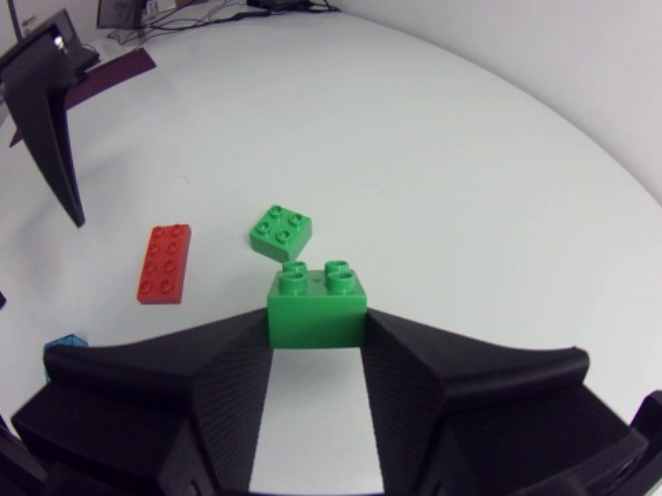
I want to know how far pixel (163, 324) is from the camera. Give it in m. The camera is 0.181 metres from pixel (163, 324).
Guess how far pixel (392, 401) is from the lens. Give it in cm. About 6.8 centimetres.
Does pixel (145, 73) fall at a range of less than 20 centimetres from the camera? No
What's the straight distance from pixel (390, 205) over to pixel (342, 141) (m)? ~0.095 metres
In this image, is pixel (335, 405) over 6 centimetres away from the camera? Yes
